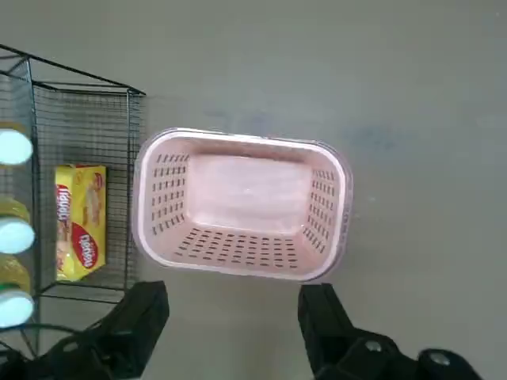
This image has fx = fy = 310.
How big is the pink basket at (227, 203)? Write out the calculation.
Actual size ≈ 29.8 cm
Edge pixels: (133, 193), (349, 215)
Size in pixels = √((349 − 133)² + (215 − 193)²) = 217 px
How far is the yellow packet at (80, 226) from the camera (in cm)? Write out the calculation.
Actual size ≈ 20.0 cm
Edge pixels: (80, 165), (80, 278)
Size in pixels = 278 − 165 = 113 px
Distance = focal length × actual size ÷ size in pixels = 310 × 20.0 ÷ 113 = 54.9 cm
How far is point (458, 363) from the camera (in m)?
0.08
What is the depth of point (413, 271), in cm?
60.0
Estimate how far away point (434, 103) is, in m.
0.56
